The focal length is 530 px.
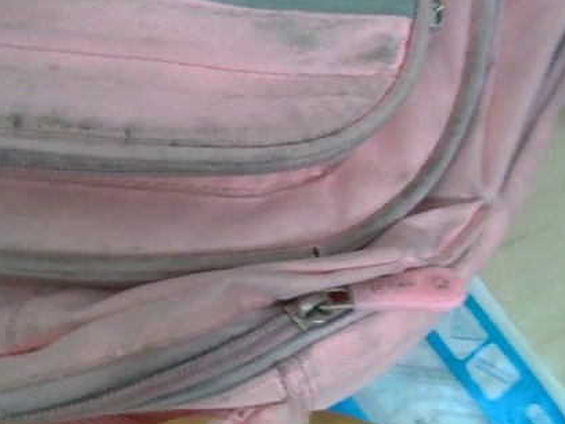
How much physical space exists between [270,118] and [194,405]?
0.255 feet

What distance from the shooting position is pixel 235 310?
0.135 m

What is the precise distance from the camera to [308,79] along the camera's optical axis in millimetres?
148

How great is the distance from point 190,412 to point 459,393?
0.123m

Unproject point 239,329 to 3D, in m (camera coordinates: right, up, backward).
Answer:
(-0.011, -0.031, -0.136)

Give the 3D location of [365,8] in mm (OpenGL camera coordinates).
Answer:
(22, 56, -151)

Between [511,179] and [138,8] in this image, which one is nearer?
[138,8]

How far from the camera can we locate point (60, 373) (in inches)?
4.90

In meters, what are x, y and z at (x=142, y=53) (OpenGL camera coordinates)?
(-0.037, 0.041, -0.140)

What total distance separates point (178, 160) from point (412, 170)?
70mm

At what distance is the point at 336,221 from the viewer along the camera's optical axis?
15.3 centimetres

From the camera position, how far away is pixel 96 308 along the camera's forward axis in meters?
0.134

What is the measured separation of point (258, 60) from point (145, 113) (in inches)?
1.33

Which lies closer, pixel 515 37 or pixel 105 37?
pixel 105 37

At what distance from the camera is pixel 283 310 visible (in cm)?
13.8

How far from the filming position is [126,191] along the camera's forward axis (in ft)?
0.467

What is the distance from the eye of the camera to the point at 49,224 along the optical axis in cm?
13.6

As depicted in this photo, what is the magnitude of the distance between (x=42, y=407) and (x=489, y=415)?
17.1cm

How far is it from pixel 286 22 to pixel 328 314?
0.259 ft

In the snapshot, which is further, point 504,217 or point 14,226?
point 504,217

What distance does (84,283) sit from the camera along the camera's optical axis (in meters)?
0.140
